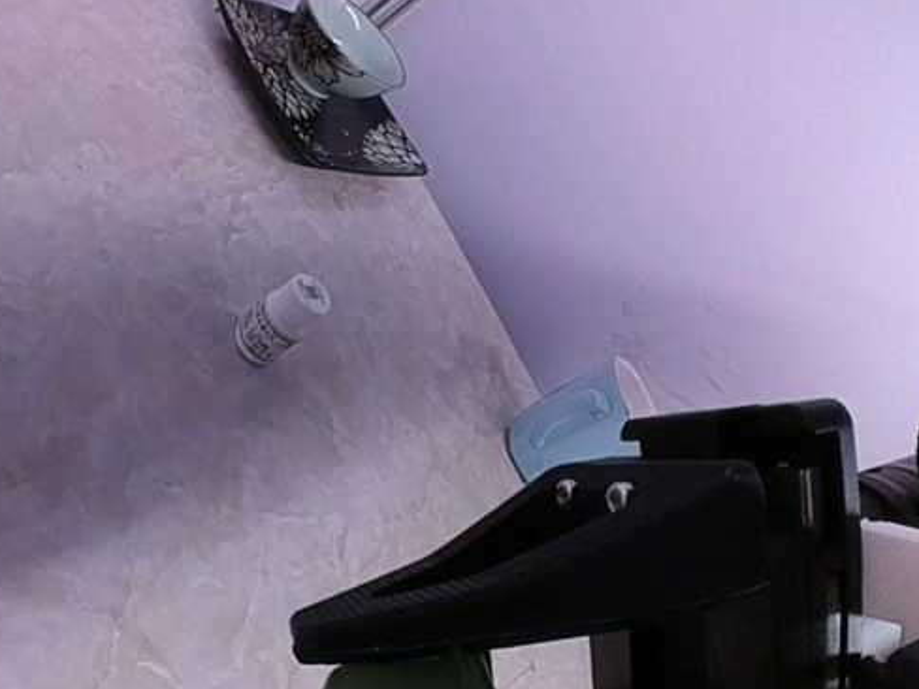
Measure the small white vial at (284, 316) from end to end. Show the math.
Real span ≈ 5.7 cm
Opposite edges: (239, 352), (322, 287)
Span in pixels = √((322 - 239)² + (352 - 287)²) = 105 px
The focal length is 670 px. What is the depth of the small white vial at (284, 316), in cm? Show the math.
Depth = focal length · real span / span in pixels = 670 · 5.7 / 105 = 36.4 cm
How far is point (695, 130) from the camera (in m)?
0.57
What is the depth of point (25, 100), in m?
0.29
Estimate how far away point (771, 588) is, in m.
0.10
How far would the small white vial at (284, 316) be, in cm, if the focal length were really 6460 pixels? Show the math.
Depth = focal length · real span / span in pixels = 6460 · 5.7 / 105 = 350.7 cm
